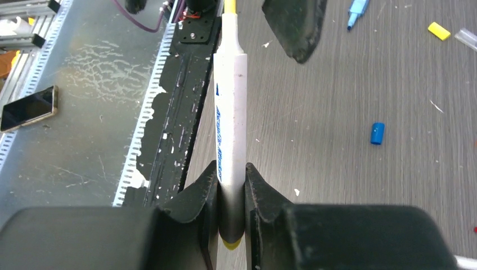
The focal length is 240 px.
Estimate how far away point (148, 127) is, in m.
0.48
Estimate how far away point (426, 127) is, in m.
0.35
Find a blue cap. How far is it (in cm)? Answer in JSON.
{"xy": [378, 126], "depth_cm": 35.8}
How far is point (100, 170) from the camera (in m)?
0.48
